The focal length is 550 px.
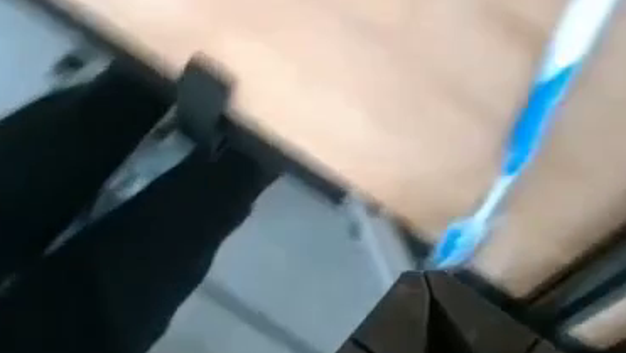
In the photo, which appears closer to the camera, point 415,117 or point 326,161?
point 415,117

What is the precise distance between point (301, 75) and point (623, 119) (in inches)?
6.02

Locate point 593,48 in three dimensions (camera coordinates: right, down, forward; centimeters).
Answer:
(10.8, -4.9, 20.1)

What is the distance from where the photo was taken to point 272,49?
0.282m

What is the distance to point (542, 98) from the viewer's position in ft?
0.732

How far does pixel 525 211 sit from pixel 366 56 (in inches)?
4.35

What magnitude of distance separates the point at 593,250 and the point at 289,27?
7.30 inches

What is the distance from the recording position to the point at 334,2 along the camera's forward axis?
0.247 metres

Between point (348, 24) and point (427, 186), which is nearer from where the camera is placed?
point (348, 24)

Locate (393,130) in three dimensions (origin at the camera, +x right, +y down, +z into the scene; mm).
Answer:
(42, -23, 275)

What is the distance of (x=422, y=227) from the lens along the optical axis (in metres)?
0.310

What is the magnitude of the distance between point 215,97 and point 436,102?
125 mm

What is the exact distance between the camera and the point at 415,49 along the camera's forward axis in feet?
0.788

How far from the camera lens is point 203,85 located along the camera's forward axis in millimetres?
309

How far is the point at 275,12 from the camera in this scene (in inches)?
10.50

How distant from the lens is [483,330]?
0.242 ft

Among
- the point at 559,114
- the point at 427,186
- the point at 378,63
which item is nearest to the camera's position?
the point at 559,114

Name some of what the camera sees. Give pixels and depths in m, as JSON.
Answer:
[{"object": "striped handle", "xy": [554, 61], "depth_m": 0.211}]
